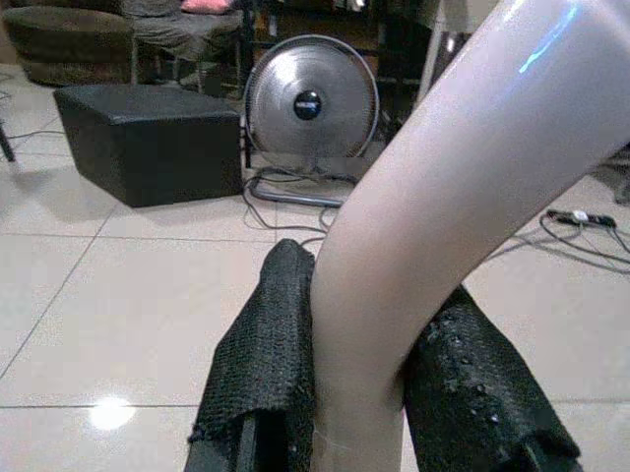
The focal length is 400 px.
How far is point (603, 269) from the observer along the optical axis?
111.5 centimetres

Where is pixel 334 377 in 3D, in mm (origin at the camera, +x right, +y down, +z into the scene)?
(3, 26, 71)

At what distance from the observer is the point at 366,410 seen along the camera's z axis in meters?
0.074

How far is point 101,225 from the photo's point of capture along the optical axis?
1108 mm

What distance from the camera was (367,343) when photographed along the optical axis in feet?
0.216

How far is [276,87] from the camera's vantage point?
1.172m

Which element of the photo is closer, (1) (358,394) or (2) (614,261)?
(1) (358,394)

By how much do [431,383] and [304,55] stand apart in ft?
4.006

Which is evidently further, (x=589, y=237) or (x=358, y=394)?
(x=589, y=237)

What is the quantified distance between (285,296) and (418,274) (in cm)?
2.2

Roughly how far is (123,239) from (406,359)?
44.53 inches

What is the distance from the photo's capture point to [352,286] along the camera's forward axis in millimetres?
64

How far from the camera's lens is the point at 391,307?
0.205 feet

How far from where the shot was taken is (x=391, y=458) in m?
0.087

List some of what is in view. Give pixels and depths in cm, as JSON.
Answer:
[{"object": "floor fan", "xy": [309, 98], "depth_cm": 116.2}]

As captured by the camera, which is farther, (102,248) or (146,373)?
(102,248)

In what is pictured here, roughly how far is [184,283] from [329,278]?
95.3cm

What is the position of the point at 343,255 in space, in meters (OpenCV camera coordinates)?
(0.004, 0.004, 0.065)
